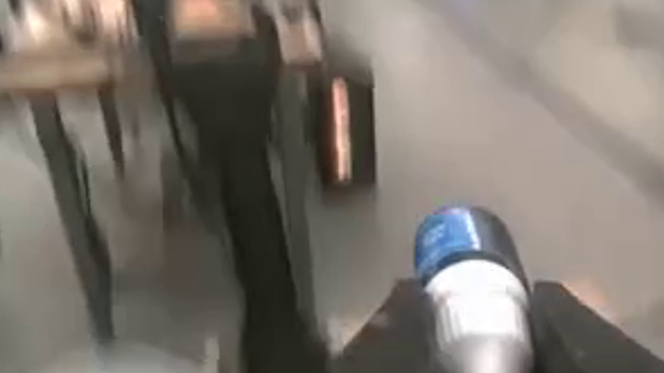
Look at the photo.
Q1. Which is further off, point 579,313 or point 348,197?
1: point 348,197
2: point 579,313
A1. 1: point 348,197

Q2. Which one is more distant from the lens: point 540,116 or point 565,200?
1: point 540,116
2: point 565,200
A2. 1: point 540,116

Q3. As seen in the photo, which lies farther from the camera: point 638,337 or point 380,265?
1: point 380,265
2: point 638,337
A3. 1: point 380,265

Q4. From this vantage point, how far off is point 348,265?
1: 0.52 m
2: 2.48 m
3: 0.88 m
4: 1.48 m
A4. 2: 2.48 m

